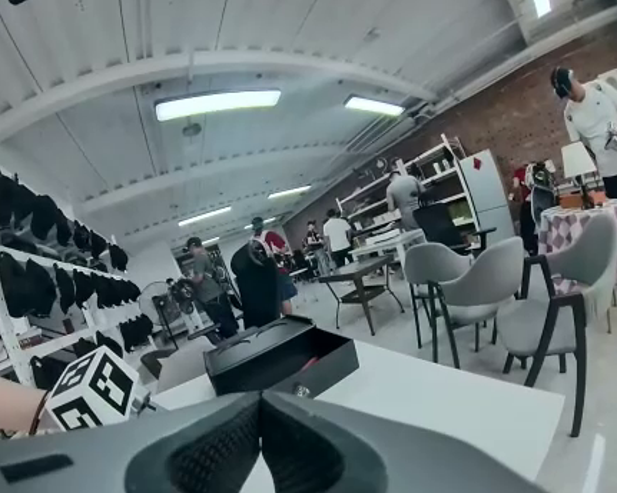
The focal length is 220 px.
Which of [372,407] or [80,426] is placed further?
[372,407]

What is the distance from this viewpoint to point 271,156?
3696 mm

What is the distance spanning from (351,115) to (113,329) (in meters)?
4.251

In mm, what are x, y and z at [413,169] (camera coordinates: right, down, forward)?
(1892, -1413, 3864)

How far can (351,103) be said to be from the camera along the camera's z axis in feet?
8.476

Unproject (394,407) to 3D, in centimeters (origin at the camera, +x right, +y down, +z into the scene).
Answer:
(11.9, 19.6, 22.5)

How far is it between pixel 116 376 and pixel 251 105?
2369mm

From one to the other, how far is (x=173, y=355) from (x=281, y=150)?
3.797 metres

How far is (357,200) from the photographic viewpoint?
5.140 meters

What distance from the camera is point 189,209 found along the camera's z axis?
4.090 metres

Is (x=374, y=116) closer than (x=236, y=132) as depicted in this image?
No

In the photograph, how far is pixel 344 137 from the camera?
4301mm

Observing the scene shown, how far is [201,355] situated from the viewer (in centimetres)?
69.5

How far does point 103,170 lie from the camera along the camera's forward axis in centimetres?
193.3

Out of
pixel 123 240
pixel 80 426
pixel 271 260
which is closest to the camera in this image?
pixel 80 426

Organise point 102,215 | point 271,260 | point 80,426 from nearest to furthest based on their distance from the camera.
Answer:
1. point 80,426
2. point 271,260
3. point 102,215

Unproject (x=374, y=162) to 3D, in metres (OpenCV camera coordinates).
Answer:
(1.425, -1.810, 4.664)

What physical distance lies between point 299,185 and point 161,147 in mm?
3338

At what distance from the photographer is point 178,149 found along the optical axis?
8.098ft

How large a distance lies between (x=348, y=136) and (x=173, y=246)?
4216mm

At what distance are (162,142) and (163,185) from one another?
776 mm

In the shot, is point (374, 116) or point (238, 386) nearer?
point (238, 386)

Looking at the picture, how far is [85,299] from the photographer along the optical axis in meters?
0.804
